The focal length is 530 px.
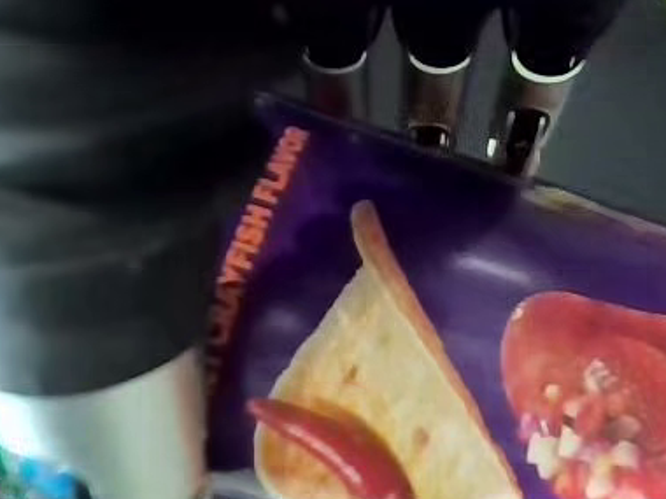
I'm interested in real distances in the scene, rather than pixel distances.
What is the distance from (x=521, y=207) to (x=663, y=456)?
46 millimetres

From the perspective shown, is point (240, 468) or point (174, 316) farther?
point (240, 468)

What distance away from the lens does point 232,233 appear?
84 millimetres

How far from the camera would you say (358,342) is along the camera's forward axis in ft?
0.280

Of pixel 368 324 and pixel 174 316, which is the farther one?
pixel 368 324

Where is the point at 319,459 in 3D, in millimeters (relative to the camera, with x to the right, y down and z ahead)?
(-2, 33, 83)

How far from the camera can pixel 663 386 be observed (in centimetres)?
8.2

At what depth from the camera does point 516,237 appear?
0.287 feet

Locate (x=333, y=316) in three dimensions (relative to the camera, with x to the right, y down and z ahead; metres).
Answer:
(0.000, 0.011, 0.085)

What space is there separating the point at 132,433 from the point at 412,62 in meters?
0.085

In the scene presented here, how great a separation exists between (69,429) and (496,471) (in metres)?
0.063

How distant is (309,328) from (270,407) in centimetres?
1.4

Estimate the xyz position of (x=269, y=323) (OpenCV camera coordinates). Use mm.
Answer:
(-10, 12, 85)

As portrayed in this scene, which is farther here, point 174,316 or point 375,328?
point 375,328

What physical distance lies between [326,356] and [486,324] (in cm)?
2.6

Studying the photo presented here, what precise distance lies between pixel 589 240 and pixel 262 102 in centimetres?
6.2

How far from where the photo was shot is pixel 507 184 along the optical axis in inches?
3.70

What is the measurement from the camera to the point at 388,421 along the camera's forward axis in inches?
3.33

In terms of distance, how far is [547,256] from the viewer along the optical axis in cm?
8.7

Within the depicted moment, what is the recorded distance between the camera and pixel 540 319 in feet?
0.275

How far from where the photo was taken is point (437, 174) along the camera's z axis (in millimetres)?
92
